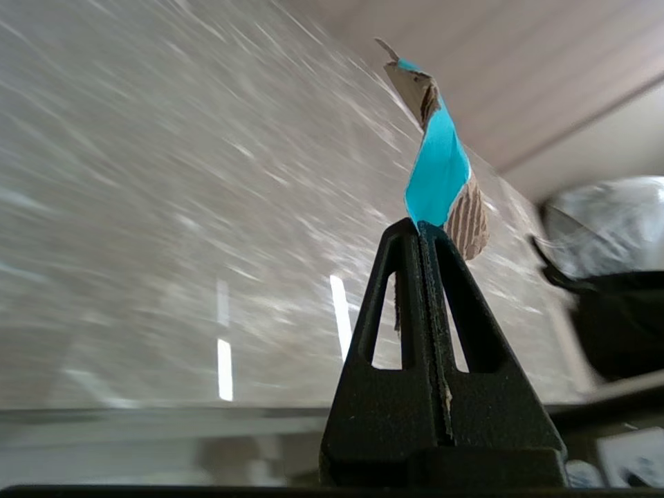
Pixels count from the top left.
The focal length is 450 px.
Please report the distance between the lens and the point at [37, 212]. Report lengths in cm. Tell me briefly.

Maybe 25.0 centimetres.

For the point at [528, 140] and the point at [586, 26], which is farther from the camera? Tell me briefly.

Probably the point at [528, 140].

is the point at [54, 470] closer than 40 centimetres to the camera
Reply YES or NO.

YES

When you look at this photo, can you tell me which of the two, the point at [146, 384] or the point at [591, 169], is positioned farther away from the camera that took it? Tell me briefly.

Farther: the point at [591, 169]

